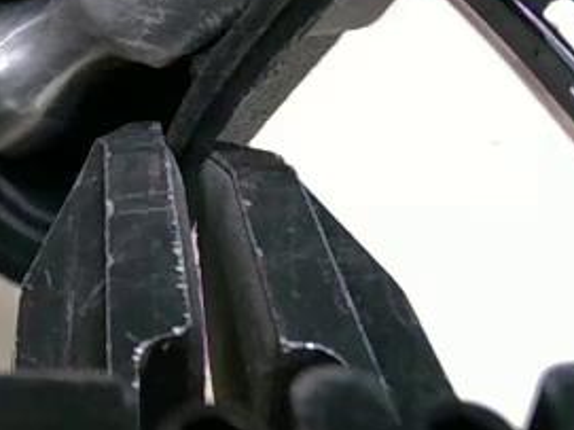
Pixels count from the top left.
What is the depth value of the spot at (507,157)? Tell me briefly. -> 340 mm from the camera.
What's the camera's distance to the spot at (134,325)? Tell me briefly. -> Maybe 65 mm.
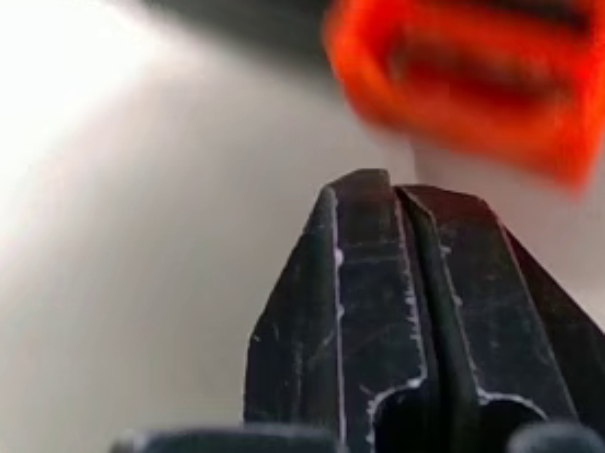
What is the depth value of the latch at pixel (487,51)? Tell me briefly. -> 84 mm from the camera.
What's the camera's distance to the spot at (209,217)? Tell me briefly. -> Maybe 128 mm.
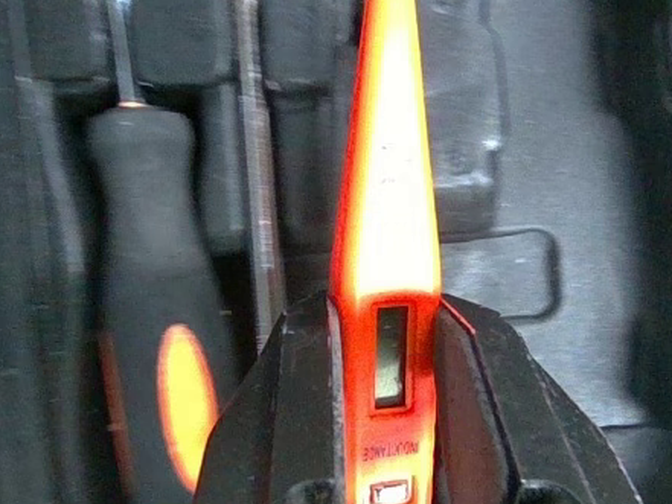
What is the depth value of the spot at (409,127)? Tell me briefly. -> 91 mm from the camera.
What's the camera's distance to the slim orange tester screwdriver at pixel (384,311)? Tell me briefly. -> Maybe 89 mm.
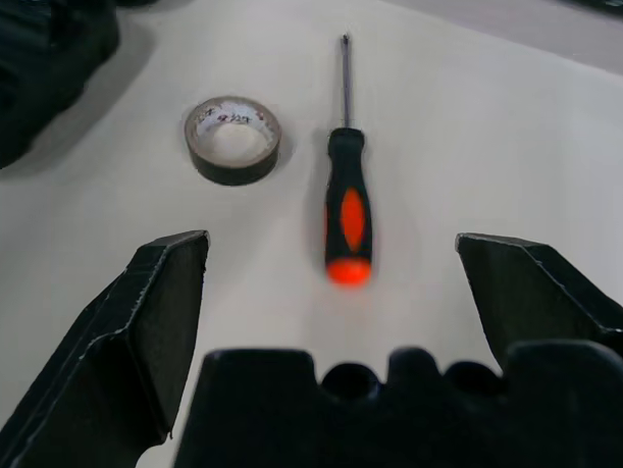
What is the depth value of the small grey tape roll at pixel (234,140)? Tell me briefly. -> 241 mm from the camera.
What's the camera's distance to the orange-black-handled screwdriver at pixel (349,207)? Tell me briefly. -> Maybe 214 mm.
